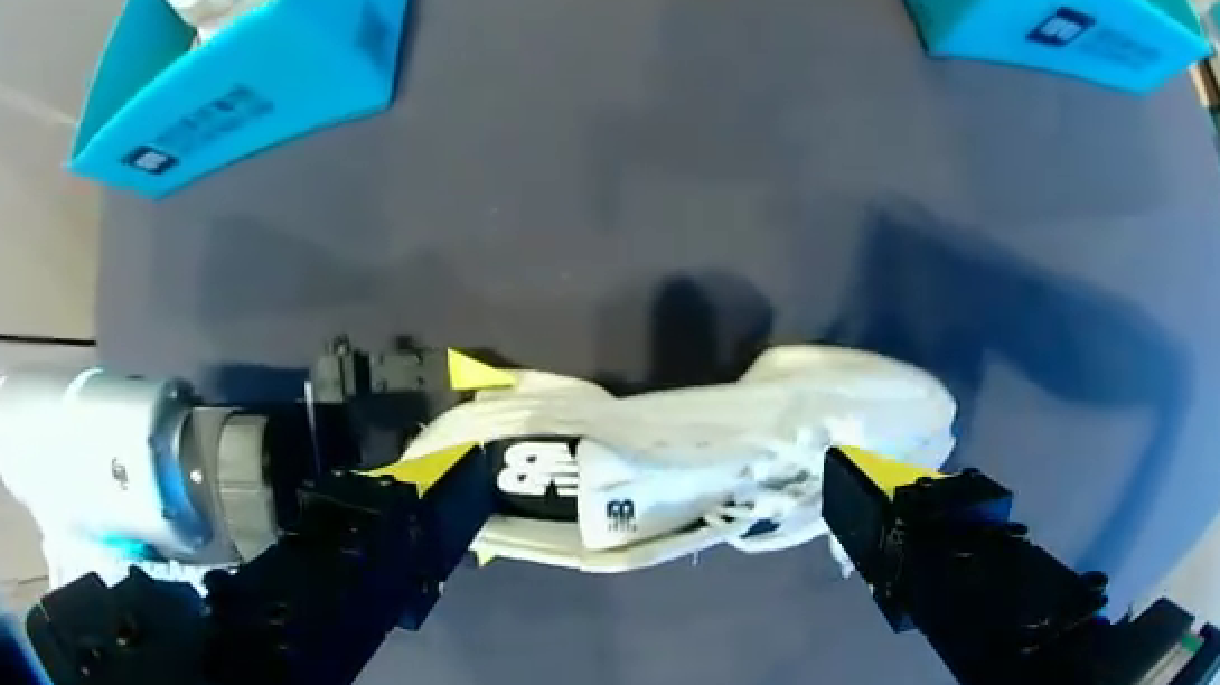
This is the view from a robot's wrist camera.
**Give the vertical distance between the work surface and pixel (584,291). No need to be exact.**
0 mm

